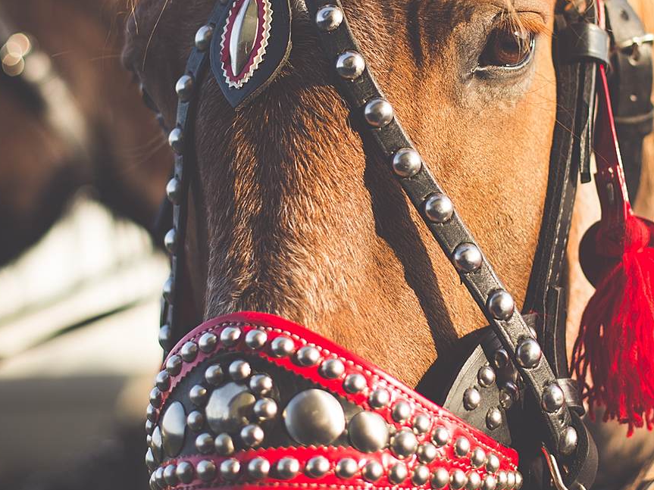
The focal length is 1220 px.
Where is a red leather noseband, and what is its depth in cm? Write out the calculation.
Position in the image: (307, 426)
Endpoints: (153, 392), (521, 474)
Span in pixels = √((521 - 153)² + (474 - 392)²) = 377 px
Actual span ≈ 20.0 cm
Distance = focal length · actual span / span in pixels = 1220 · 20.0 / 377 = 64.7 cm
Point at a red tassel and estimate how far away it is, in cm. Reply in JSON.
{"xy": [642, 328], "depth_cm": 76.0}
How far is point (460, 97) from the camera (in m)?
0.719
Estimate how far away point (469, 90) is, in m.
0.721
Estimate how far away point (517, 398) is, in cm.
71.3
